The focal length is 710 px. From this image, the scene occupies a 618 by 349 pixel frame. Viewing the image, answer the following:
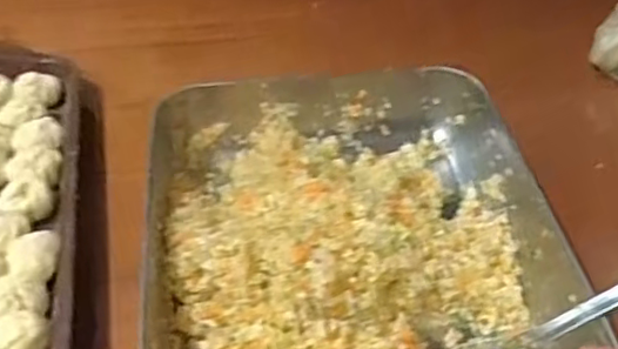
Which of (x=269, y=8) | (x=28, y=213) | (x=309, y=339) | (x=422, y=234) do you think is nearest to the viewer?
(x=309, y=339)

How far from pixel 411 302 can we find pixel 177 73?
0.522 metres

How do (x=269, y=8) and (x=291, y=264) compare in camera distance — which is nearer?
(x=291, y=264)

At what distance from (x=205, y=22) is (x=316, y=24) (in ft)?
0.386

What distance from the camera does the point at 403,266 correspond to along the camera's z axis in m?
0.331

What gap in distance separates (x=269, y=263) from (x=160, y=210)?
0.231 ft

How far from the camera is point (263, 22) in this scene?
30.80 inches

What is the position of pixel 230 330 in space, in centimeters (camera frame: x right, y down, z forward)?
(-3.6, 7.3, 33.3)

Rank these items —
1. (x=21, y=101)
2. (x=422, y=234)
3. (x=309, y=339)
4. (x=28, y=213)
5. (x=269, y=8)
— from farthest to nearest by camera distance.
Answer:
(x=269, y=8)
(x=21, y=101)
(x=28, y=213)
(x=422, y=234)
(x=309, y=339)

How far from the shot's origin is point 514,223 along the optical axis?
1.232 feet

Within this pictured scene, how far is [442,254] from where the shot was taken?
0.355 meters

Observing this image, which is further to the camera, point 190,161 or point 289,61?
point 289,61

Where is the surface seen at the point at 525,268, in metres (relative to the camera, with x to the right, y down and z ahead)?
(0.113, 0.049, 0.357)

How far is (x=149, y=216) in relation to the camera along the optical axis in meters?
0.358

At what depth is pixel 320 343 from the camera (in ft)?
1.047

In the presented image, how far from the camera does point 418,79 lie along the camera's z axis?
0.451m

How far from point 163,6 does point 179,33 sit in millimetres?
31

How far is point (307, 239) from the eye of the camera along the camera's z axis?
0.331 metres

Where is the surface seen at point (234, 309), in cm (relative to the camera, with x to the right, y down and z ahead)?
(-3.5, 6.4, 33.7)

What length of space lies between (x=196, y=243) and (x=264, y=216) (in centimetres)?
4.1

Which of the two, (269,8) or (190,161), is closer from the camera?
(190,161)

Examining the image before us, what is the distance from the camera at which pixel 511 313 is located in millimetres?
343

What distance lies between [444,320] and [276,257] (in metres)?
0.089
